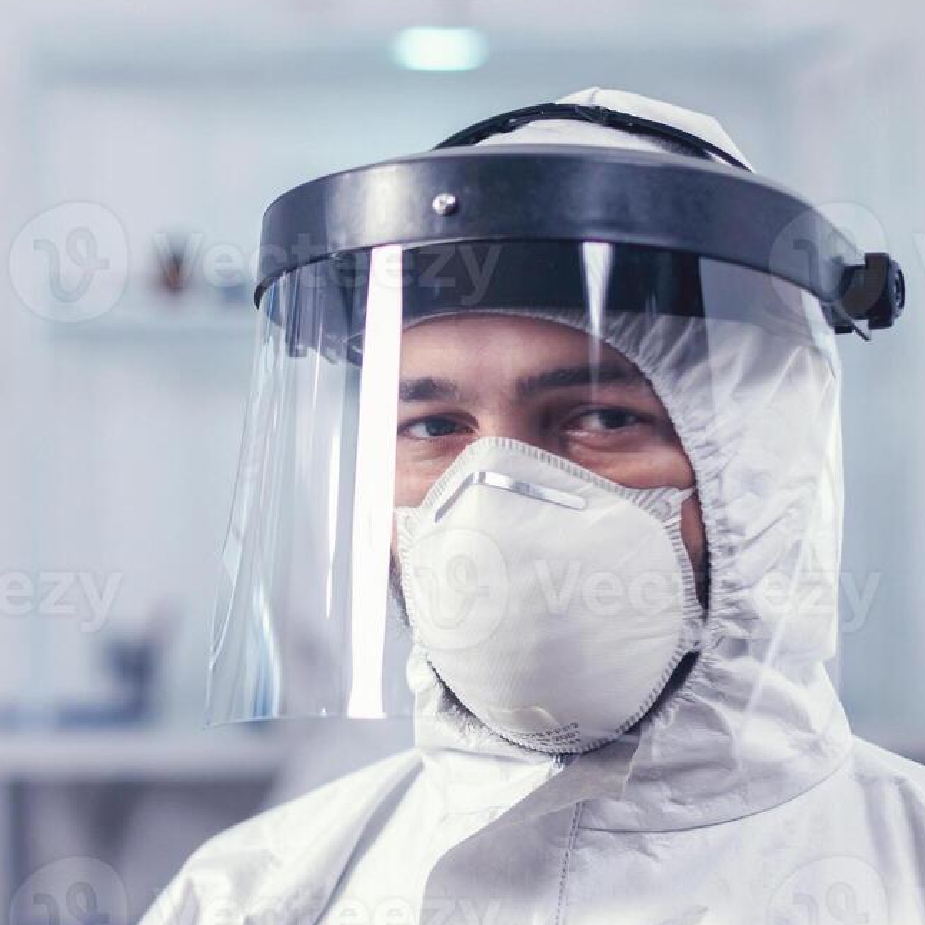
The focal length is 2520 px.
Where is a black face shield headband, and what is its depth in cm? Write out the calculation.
Pixel: (584, 212)
Opposite edges: (288, 193), (899, 269)
Span in the image = √((899 - 288)² + (269 - 193)²) = 616 px
Actual span ≈ 25.1 cm
Distance from the camera = focal length · actual span / span in the image = 2520 · 25.1 / 616 = 102.7 cm
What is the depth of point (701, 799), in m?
1.071
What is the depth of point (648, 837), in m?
1.075
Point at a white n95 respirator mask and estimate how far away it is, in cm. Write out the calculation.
Pixel: (548, 595)
Opposite edges: (443, 476), (649, 708)
Span in the image = √((649 - 443)² + (708 - 476)²) = 310 px
Actual span ≈ 12.9 cm
Distance from the camera = focal length · actual span / span in the image = 2520 · 12.9 / 310 = 104.9 cm
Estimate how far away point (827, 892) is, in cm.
106.1
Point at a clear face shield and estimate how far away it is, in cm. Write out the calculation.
Pixel: (506, 426)
Opposite edges: (235, 716), (739, 175)
Span in the image = √((739 - 235)² + (716 - 175)²) = 739 px
Actual span ≈ 31.1 cm
Distance from the camera = focal length · actual span / span in the image = 2520 · 31.1 / 739 = 106.1 cm
